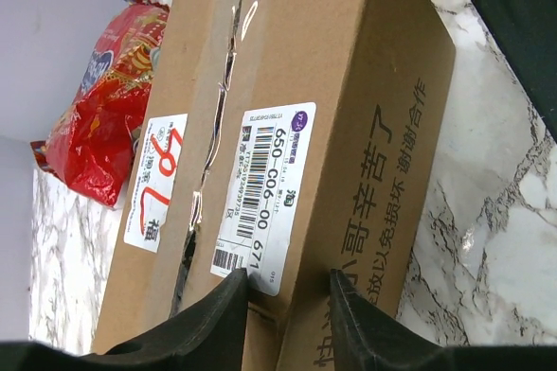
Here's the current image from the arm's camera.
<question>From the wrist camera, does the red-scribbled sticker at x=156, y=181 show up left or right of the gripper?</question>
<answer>left</answer>
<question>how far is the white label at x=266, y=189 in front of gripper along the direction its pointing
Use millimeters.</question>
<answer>24</answer>
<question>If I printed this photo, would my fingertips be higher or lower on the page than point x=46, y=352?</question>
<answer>higher</answer>
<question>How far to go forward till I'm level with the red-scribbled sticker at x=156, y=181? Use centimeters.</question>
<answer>6.8</answer>
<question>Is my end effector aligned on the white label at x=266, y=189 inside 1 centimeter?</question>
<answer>no</answer>
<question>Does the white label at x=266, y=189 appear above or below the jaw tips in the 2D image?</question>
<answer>above</answer>
